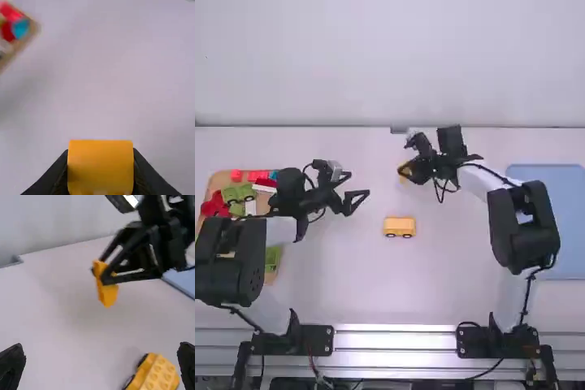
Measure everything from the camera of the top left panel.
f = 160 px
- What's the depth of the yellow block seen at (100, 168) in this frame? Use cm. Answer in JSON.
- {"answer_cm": 8}
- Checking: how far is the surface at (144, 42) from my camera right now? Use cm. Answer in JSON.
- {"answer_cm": 27}
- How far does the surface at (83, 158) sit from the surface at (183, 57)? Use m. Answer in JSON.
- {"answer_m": 0.22}
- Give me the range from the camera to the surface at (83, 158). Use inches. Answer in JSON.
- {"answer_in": 3}
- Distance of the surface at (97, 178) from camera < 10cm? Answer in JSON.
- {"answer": true}
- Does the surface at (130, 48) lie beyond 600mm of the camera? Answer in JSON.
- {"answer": false}
